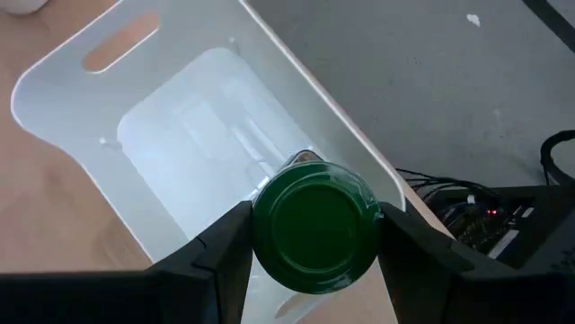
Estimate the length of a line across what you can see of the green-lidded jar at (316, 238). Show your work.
Physical span ≈ 4.4 cm
Edges: (316, 162), (316, 293)
Span in pixels = 293 - 162 = 131 px
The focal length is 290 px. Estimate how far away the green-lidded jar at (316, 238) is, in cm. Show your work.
Distance from the camera = focal length * physical span / span in pixels = 290 * 4.4 / 131 = 9.7 cm
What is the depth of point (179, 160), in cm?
23.4
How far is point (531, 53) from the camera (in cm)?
109.2
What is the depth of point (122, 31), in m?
0.248
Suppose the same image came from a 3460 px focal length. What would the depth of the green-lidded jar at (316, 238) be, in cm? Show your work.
Distance from the camera = focal length * physical span / span in pixels = 3460 * 4.4 / 131 = 116.2 cm
